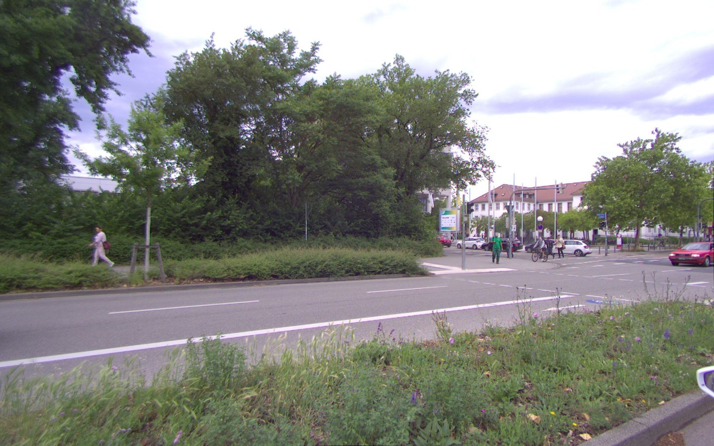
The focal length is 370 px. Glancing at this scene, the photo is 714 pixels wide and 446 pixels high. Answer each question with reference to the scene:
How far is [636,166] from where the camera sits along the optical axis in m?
38.4

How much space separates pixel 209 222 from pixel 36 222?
6.59 m

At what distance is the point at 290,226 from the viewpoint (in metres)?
20.5

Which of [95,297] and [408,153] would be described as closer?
[95,297]

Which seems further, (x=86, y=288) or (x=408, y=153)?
(x=408, y=153)

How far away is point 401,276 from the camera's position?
13.7 m

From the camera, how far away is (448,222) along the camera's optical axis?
180 feet

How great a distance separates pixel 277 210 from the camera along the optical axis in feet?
66.6

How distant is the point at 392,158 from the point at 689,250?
21.3m

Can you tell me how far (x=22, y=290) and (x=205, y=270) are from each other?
6.72 m

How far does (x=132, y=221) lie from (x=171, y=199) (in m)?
2.02

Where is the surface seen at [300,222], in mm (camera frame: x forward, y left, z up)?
(21069, 3416, 151)

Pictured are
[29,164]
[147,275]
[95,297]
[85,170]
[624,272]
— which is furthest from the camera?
[29,164]

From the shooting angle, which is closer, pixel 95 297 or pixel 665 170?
pixel 95 297

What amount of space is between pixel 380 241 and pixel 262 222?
701cm

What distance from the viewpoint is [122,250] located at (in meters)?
15.5

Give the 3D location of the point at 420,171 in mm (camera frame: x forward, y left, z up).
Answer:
(30191, -4967, 4331)

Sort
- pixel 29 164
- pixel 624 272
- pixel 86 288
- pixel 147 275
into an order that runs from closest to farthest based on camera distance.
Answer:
pixel 86 288 → pixel 147 275 → pixel 624 272 → pixel 29 164

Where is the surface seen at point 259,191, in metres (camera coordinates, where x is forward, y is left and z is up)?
(25.00, 6.82, 2.20)

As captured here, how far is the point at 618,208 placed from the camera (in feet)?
123

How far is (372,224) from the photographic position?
2379cm

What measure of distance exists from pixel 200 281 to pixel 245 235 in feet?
28.1

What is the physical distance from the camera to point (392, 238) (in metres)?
22.9
